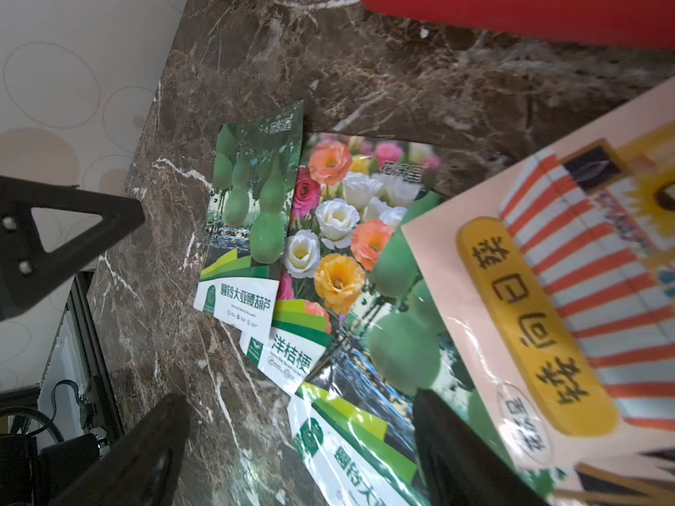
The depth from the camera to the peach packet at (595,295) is 4.7 inches.
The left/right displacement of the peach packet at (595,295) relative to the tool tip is 4.7 inches right.
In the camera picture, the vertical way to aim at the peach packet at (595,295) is up.
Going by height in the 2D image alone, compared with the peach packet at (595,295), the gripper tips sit lower.
